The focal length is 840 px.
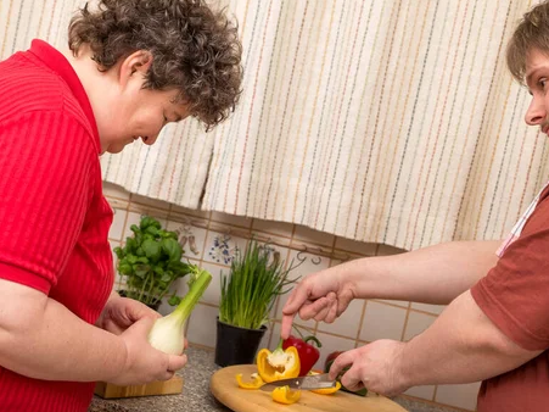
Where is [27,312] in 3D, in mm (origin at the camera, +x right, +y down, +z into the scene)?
(-295, 127, 1002)

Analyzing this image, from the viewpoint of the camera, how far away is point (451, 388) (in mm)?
2166

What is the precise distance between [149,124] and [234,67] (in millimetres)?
200

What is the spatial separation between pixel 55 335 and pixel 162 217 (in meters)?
1.15

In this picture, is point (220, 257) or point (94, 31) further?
point (220, 257)

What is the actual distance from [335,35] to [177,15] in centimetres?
89

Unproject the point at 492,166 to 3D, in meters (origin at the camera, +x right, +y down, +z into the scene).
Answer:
(0.53, -0.10, 2.05)

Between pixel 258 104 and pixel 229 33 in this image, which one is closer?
pixel 229 33

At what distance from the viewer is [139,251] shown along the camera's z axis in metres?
1.98

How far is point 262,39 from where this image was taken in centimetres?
202

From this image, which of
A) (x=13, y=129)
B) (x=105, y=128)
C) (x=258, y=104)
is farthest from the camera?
(x=258, y=104)

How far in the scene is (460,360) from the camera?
4.14ft

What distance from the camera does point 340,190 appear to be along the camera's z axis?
2050 millimetres

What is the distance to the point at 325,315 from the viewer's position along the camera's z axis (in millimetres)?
1731

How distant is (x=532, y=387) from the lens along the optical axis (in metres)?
1.23

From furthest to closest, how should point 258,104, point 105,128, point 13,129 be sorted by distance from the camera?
1. point 258,104
2. point 105,128
3. point 13,129

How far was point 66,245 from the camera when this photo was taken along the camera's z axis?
3.41ft

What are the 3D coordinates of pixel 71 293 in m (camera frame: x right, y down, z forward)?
(-0.29, 0.12, 1.19)

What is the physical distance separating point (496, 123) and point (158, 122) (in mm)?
1088

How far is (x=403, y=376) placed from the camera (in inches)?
54.8

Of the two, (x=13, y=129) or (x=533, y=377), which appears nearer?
(x=13, y=129)

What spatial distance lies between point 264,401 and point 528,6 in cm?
115

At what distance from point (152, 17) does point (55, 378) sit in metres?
0.52
